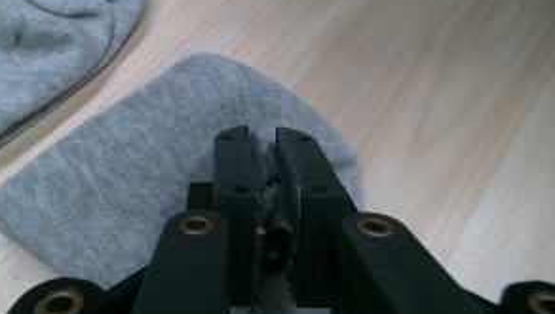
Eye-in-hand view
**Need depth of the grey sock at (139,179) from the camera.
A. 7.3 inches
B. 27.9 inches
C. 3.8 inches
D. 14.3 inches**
C

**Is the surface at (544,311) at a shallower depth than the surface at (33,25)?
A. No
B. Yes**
B

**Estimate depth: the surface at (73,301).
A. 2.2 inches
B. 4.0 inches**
A

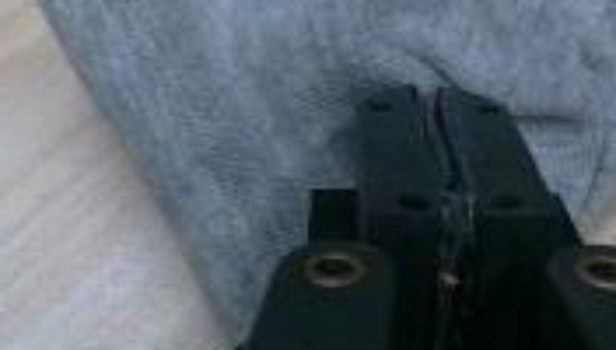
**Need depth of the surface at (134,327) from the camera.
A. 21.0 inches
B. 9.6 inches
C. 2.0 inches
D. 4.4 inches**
D

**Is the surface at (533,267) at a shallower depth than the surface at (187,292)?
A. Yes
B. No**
A

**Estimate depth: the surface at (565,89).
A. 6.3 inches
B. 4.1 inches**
B

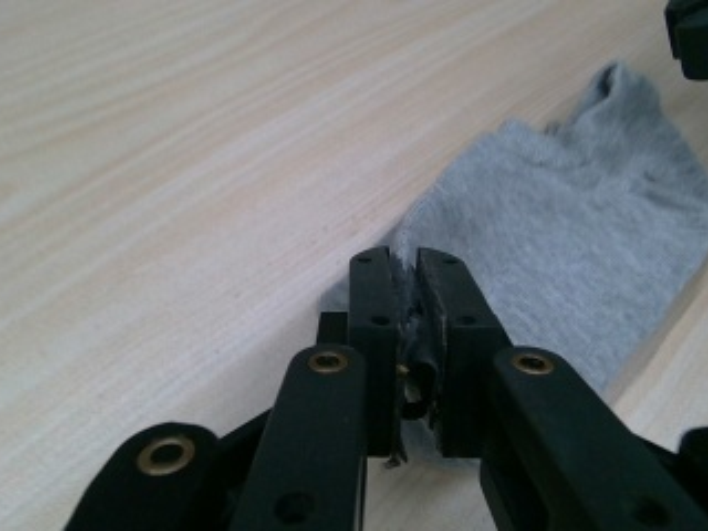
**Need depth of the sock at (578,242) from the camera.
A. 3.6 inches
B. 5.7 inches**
B

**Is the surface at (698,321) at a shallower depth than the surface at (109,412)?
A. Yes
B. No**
B

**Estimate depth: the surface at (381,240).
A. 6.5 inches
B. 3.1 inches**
A

